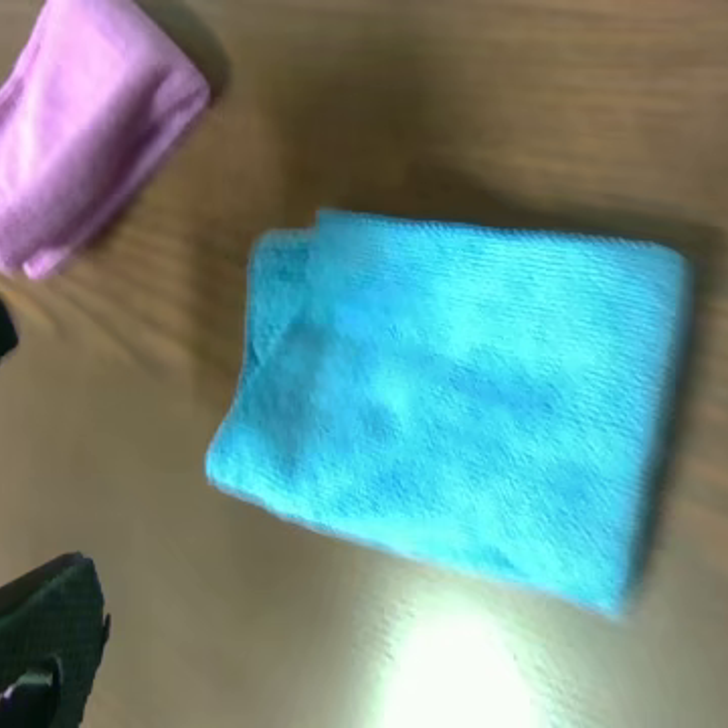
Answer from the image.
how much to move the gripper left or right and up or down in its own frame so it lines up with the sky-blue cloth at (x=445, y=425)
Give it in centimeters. 1.1 cm right / 3.5 cm down
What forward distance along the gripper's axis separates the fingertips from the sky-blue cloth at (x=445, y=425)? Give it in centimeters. 11.1 cm
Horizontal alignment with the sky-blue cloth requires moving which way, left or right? right
